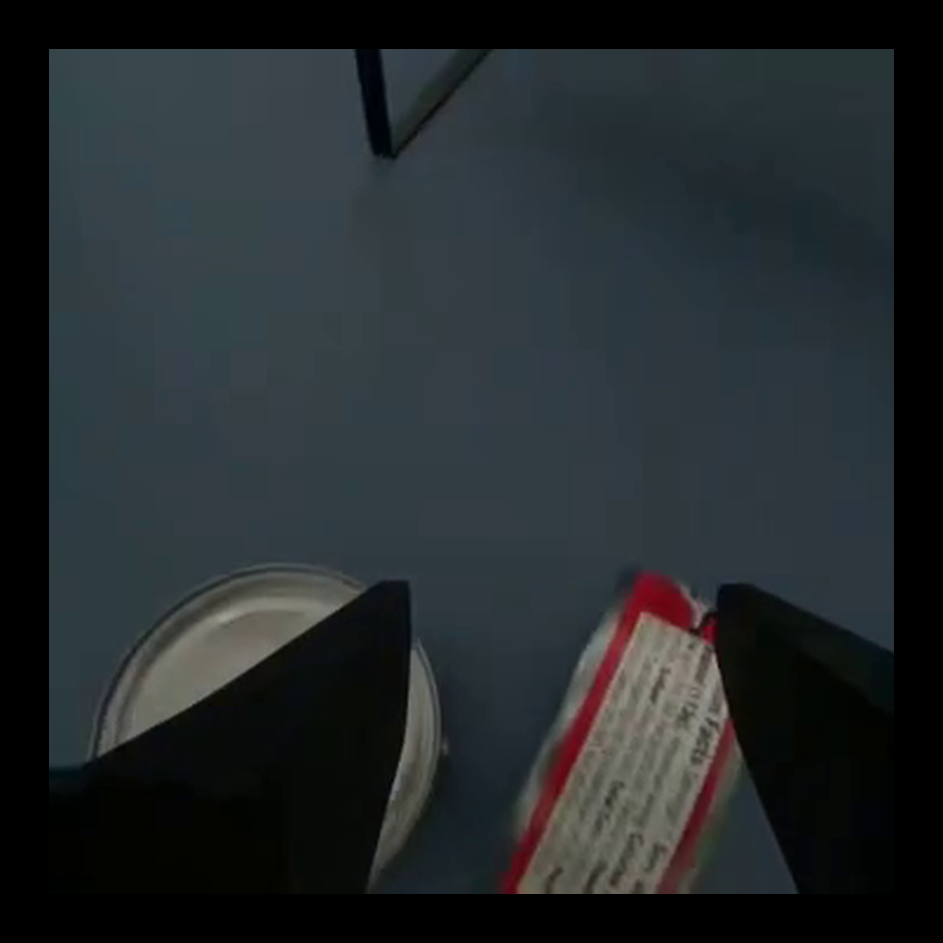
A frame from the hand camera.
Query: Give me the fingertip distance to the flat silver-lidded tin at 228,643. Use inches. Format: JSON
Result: {"result_in": 4.9}
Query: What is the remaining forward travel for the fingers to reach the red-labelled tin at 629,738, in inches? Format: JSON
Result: {"result_in": 0.6}
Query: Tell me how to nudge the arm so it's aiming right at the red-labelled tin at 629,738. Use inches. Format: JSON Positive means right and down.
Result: {"right_in": 0.5, "down_in": 1.4}
